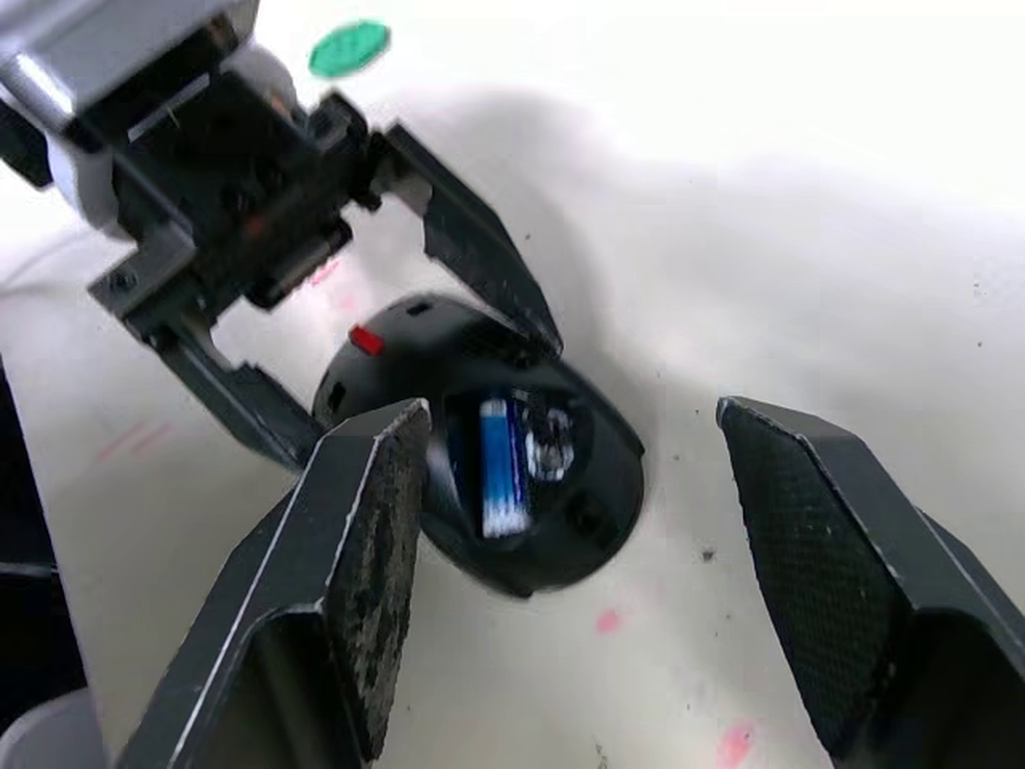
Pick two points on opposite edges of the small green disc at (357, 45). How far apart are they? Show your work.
Physical size ≈ 4.8 cm
Opposite edges: (309, 63), (390, 33)
Apparent size = √((390 − 309)² + (63 − 33)²) = 86 px
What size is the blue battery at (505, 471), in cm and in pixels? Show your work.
Physical size ≈ 3.3 cm
Opposite edges: (503, 399), (507, 535)
Apparent size = √((507 − 503)² + (535 − 399)²) = 136 px
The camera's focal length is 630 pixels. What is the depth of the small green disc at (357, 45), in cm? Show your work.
Depth = focal length × physical size ÷ apparent size = 630 × 4.8 ÷ 86 = 35.2 cm
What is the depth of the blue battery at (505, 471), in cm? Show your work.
Depth = focal length × physical size ÷ apparent size = 630 × 3.3 ÷ 136 = 15.3 cm
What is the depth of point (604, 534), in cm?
15.3
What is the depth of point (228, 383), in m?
0.14
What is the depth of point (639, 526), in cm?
16.3
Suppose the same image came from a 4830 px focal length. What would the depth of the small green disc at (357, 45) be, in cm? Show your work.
Depth = focal length × physical size ÷ apparent size = 4830 × 4.8 ÷ 86 = 269.6 cm
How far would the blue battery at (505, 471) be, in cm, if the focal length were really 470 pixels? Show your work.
Depth = focal length × physical size ÷ apparent size = 470 × 3.3 ÷ 136 = 11.4 cm
